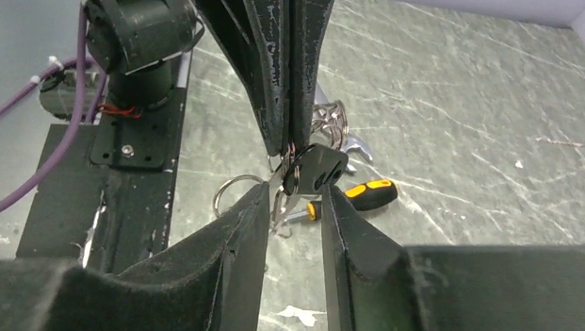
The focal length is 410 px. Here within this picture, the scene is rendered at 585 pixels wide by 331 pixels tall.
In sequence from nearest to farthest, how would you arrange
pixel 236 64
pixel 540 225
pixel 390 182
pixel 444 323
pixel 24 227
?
1. pixel 444 323
2. pixel 236 64
3. pixel 24 227
4. pixel 390 182
5. pixel 540 225

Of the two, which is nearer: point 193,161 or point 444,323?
point 444,323

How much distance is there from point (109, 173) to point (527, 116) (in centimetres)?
56.3

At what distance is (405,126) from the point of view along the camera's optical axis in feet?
1.73

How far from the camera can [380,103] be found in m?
0.54

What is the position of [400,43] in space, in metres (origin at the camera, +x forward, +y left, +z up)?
(0.618, -0.168, 0.189)

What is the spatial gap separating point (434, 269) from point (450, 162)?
0.51 meters

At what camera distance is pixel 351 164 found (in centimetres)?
47.7

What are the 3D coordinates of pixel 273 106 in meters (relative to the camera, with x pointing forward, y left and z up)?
(0.138, 0.006, 0.020)

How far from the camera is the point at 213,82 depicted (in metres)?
0.51

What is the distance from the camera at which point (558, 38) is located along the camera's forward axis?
72.1cm

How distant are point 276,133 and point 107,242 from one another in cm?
29.4

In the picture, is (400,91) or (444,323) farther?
(400,91)

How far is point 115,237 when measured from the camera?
0.38m

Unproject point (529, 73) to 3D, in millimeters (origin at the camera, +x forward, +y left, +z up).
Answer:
(645, -391, 152)

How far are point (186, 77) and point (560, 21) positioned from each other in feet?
2.42

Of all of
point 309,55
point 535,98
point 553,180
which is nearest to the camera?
point 309,55

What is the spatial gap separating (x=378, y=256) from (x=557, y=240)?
0.50 meters

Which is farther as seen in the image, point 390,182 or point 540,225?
point 540,225

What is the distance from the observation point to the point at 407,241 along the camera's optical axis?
0.44m

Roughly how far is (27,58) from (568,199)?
680mm

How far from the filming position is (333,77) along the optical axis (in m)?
0.55

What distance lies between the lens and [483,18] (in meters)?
0.71
